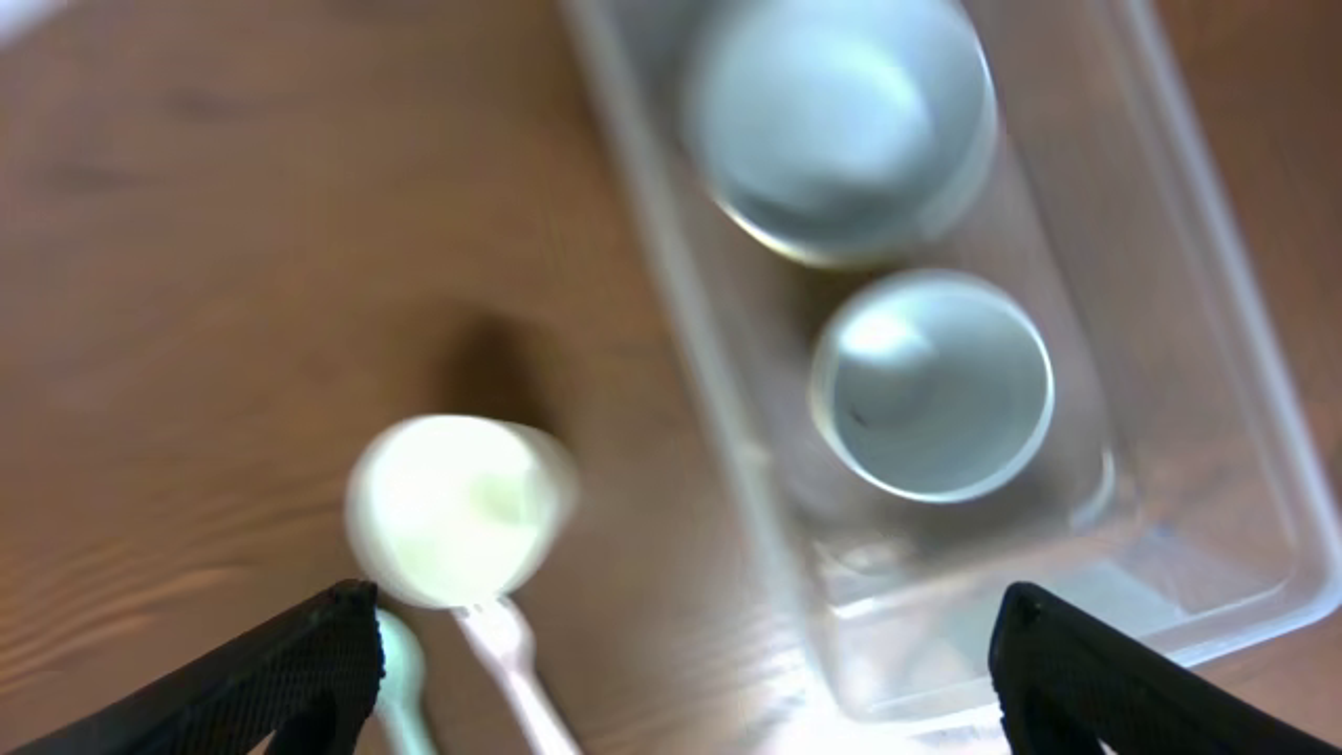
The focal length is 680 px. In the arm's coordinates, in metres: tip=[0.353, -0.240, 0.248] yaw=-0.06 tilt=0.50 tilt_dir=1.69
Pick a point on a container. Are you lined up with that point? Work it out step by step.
Container: pixel (1166, 521)
Spot straight below the gripper: (723, 461)
Error right in the picture: about 0.216 m
Error up in the picture: about -0.026 m
Picture right, in the arm's axes = (cos(yaw), sin(yaw)) = (cos(-0.06), sin(-0.06)) = (0.998, -0.060)
Picture up, in the arm's axes = (-sin(yaw), cos(yaw)) = (0.060, 0.998)
Move = error right * picture right + error up * picture up = 0.216 * (0.998, -0.060) + (-0.026) * (0.060, 0.998) = (0.214, -0.039) m
Target = tip + move = (0.353, -0.240) + (0.214, -0.039) = (0.567, -0.279) m
Length of the move = sqrt(0.214^2 + (-0.039)^2) = 0.218 m
Lined up (within 0.02 m)? 0.218 >= 0.02, so no
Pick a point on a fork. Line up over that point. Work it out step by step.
Fork: pixel (491, 619)
Spot straight below the gripper: (723, 461)
Error right in the picture: about -0.123 m
Error up in the picture: about -0.087 m
Picture right, in the arm's axes = (cos(yaw), sin(yaw)) = (cos(-0.06), sin(-0.06)) = (0.998, -0.060)
Picture up, in the arm's axes = (-sin(yaw), cos(yaw)) = (0.060, 0.998)
Move = error right * picture right + error up * picture up = -0.123 * (0.998, -0.060) + (-0.087) * (0.060, 0.998) = (-0.128, -0.079) m
Target = tip + move = (0.353, -0.240) + (-0.128, -0.079) = (0.225, -0.319) m
Length of the move = sqrt((-0.128)^2 + (-0.079)^2) = 0.150 m
Lined up already (within 0.02 m)? 0.150 >= 0.02, so no
